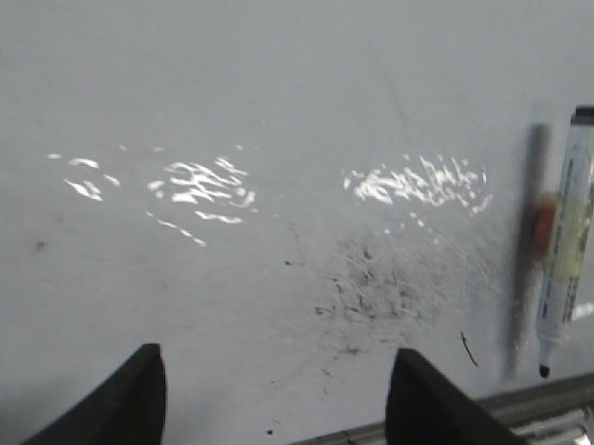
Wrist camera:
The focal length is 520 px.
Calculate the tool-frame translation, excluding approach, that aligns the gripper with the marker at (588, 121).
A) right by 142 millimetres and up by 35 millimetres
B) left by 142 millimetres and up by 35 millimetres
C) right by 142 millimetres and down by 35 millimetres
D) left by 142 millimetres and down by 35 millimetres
A)
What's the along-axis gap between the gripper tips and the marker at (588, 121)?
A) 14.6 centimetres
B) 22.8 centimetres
A)
